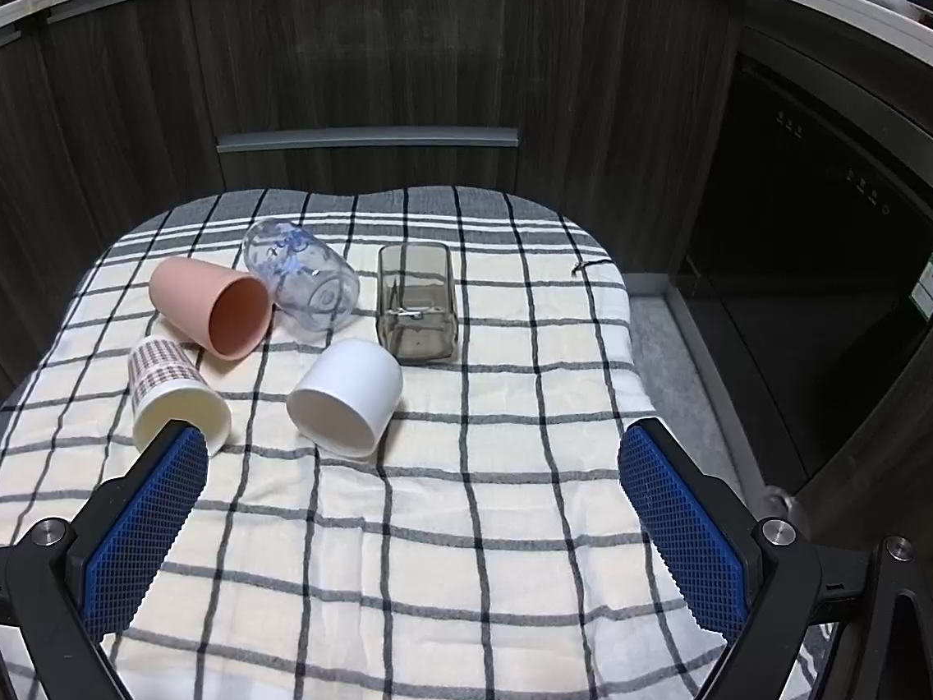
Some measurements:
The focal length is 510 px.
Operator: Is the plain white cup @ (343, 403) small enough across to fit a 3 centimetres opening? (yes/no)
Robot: No
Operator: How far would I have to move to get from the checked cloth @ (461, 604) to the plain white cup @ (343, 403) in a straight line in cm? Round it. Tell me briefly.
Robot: Looks like 14 centimetres.
